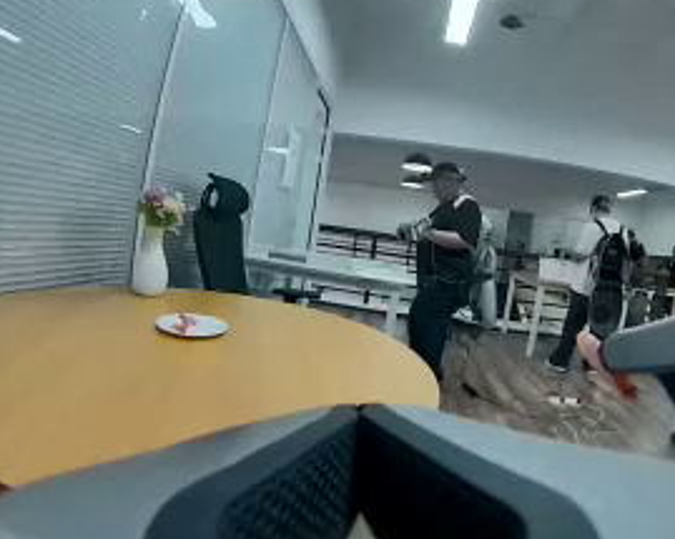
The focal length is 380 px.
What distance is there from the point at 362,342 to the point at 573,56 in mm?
4718

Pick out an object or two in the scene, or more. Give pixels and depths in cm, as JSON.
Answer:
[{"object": "plate", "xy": [191, 327], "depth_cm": 81.3}]

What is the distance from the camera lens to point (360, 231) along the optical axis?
467.4 centimetres

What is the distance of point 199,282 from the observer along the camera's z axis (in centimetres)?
182.7

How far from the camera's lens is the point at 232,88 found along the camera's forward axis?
1773 mm

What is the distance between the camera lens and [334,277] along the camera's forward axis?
2166 millimetres

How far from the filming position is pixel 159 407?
1.564 ft

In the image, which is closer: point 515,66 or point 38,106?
point 38,106

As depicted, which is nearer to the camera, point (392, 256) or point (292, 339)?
point (292, 339)

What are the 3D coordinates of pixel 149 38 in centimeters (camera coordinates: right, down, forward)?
(-67.2, -79.1, 109.2)

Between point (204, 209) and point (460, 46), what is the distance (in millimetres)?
3879

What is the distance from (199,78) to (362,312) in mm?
3382

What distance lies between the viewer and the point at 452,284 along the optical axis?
234.1cm

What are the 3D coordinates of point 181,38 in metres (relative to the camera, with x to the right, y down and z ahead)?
(-0.626, -0.896, 1.259)

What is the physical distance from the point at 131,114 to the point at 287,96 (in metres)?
1.700

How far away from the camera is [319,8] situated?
9.357ft

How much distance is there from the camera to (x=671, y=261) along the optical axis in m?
4.400
